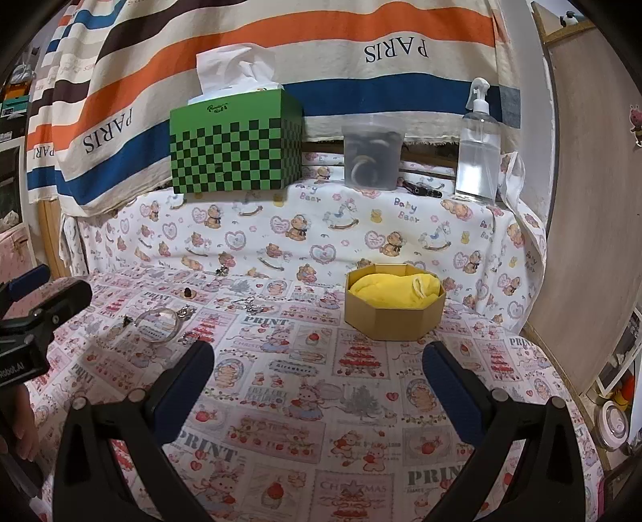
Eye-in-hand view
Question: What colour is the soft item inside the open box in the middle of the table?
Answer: It is yellow.

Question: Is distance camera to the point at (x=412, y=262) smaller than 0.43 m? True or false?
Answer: true

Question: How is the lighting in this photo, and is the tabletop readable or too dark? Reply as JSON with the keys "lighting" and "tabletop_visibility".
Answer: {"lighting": "bright", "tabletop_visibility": "clear"}

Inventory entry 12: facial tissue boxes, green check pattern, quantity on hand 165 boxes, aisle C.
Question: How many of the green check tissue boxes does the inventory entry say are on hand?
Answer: The entry lists 165 boxes on hand.

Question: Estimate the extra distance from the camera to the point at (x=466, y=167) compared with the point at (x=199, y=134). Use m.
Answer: 0.042 m

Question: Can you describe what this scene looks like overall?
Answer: Two black gripper arms reach over a table covered with a pink and white cloth printed with cartoon animals. A box with something soft inside sits in the middle, and a tissue box, a translucent container and a clear pump bottle stand on a raised ledge behind it. A large piece of fabric hangs across the back, and some cluttered shelves show at the sides.

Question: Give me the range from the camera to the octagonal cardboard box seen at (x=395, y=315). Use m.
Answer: 0.232 m

